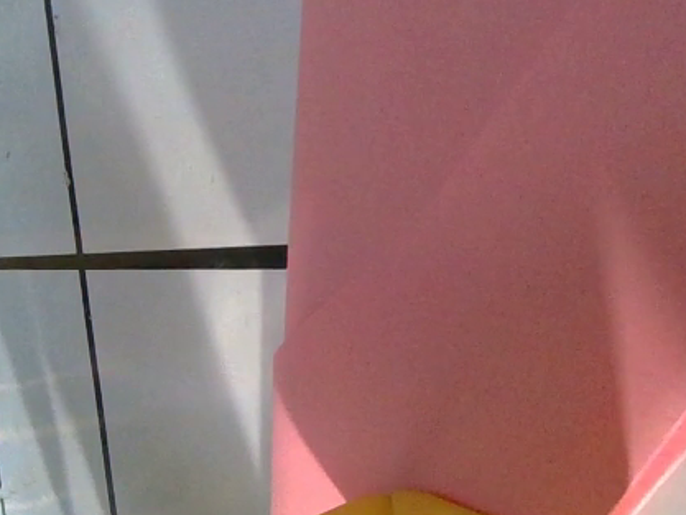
farther from lens, the point at (489,188) or the point at (130,33) = The point at (130,33).
measured depth of the point at (468,320) = 7.8 cm.
depth to the point at (4,431) = 23.0 cm.
the point at (653,168) z distance from camera = 6.1 cm.
the point at (4,431) to the point at (489,188) dist = 21.8 cm.
distance camera to the point at (550,403) = 7.1 cm.
the point at (637,252) z distance from camera = 6.2 cm.
